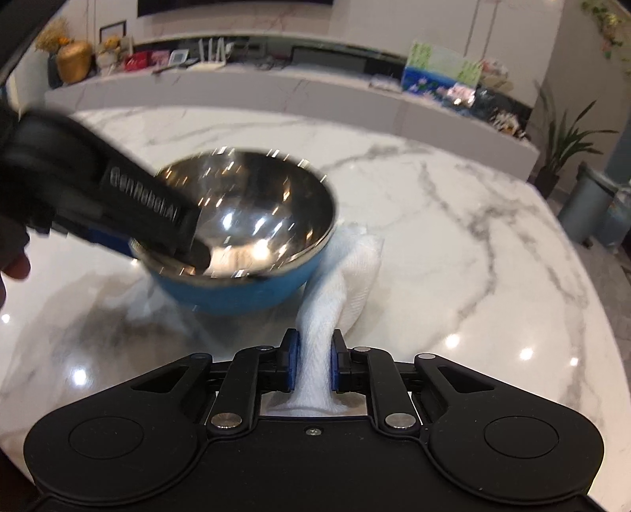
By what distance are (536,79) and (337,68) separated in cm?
113.9

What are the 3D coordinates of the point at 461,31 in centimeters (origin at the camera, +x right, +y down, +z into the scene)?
(73.4, -114.3, 104.0)

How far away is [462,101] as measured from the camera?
1185 millimetres

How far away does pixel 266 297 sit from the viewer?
14.1 cm

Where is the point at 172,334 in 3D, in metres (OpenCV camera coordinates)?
(-0.094, 0.051, 0.174)

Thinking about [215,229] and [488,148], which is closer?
[215,229]

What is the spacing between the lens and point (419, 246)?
0.271 metres

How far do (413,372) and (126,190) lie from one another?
0.108m

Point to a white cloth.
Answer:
(336,283)

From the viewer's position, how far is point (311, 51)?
1.333 meters

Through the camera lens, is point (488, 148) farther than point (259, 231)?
Yes

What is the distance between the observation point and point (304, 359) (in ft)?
0.371

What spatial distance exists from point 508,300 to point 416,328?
0.114m

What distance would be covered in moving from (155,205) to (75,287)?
0.563 ft

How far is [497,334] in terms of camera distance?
20.7 cm

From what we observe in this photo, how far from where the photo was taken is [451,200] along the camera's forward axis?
34.8cm

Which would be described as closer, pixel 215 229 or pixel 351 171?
pixel 215 229

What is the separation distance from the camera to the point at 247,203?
200mm
